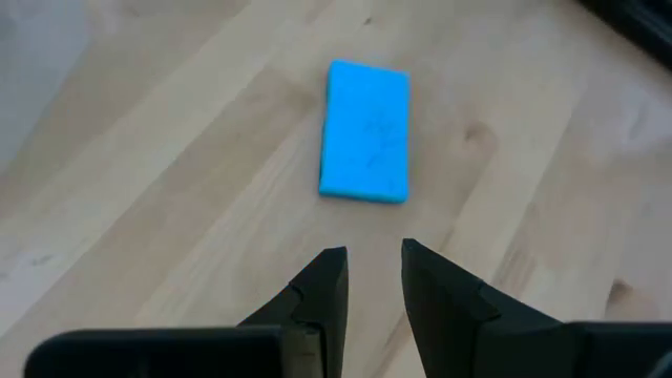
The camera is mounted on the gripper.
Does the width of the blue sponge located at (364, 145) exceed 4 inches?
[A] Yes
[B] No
B
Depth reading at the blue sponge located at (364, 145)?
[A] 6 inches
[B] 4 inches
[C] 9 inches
C
